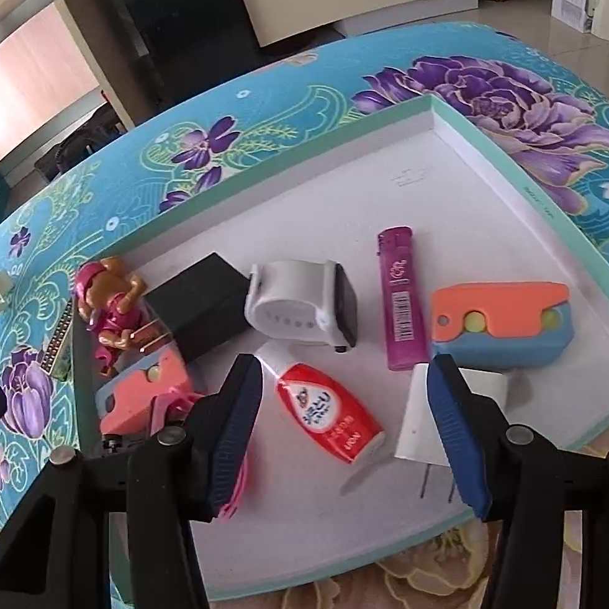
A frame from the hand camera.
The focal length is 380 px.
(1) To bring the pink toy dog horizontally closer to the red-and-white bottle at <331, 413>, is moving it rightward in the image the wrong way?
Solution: no
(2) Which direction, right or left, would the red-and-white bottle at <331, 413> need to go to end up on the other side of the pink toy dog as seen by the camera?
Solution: left
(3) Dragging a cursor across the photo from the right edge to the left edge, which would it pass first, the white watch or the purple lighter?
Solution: the purple lighter
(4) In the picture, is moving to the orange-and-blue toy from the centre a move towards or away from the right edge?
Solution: towards
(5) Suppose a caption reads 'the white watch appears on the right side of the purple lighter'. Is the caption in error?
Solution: yes
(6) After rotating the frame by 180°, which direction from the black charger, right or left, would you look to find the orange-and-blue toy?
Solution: left
